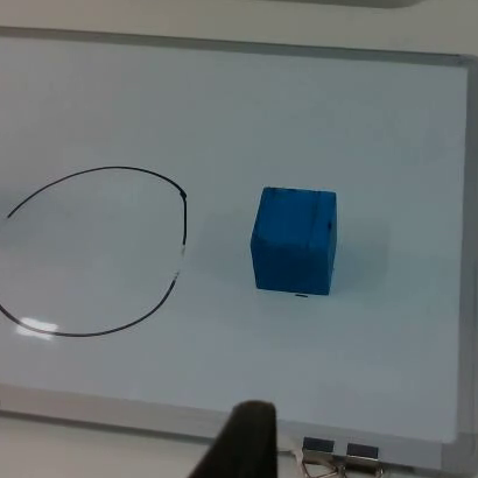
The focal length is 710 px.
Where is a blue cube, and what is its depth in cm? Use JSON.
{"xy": [296, 240], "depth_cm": 43.5}
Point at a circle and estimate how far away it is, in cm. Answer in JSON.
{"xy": [86, 251], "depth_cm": 50.5}
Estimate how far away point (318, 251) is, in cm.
43.4
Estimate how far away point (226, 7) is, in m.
0.720
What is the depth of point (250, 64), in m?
0.643
